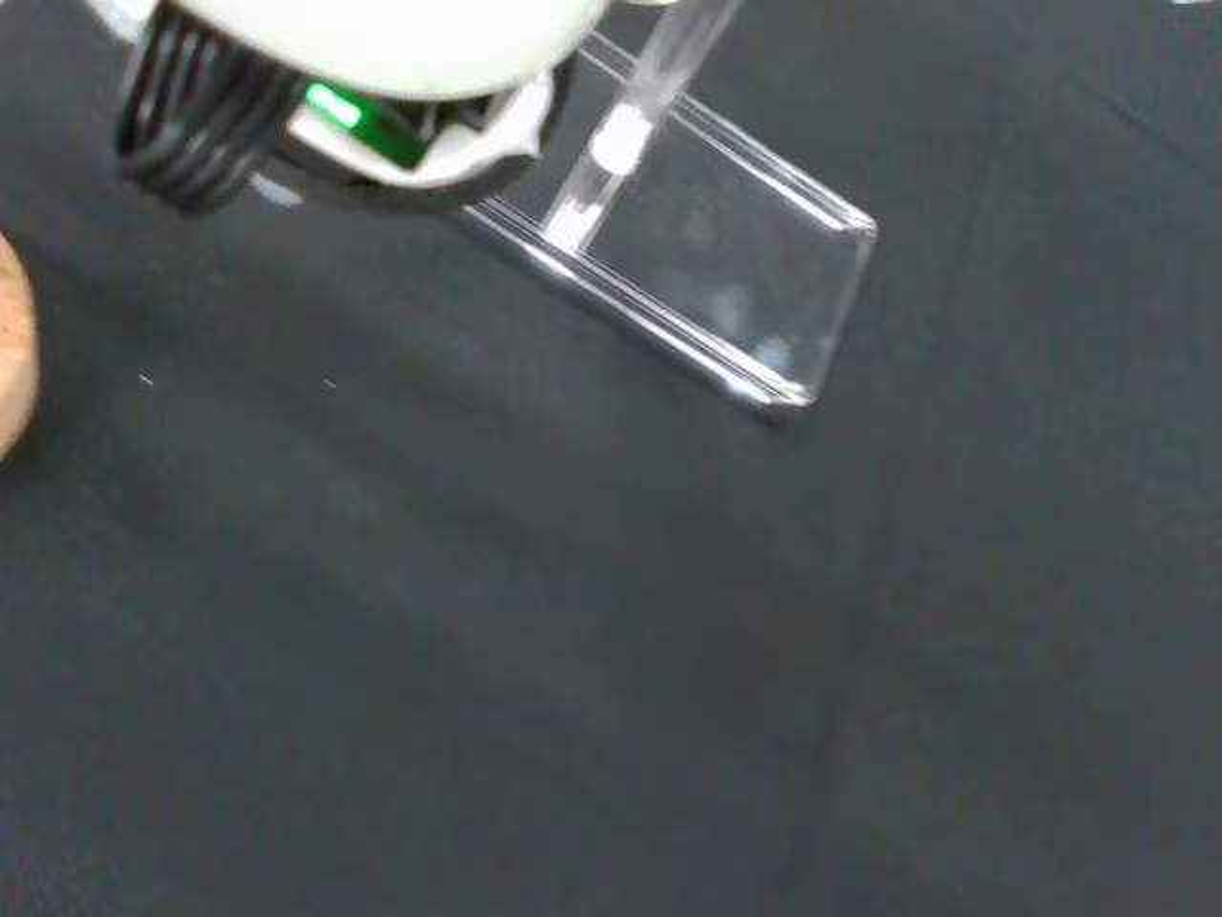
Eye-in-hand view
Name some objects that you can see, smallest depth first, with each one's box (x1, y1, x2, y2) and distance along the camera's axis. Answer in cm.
round wooden object: [0, 237, 38, 458], 27.4 cm
clear acrylic stand: [464, 0, 876, 409], 40.5 cm

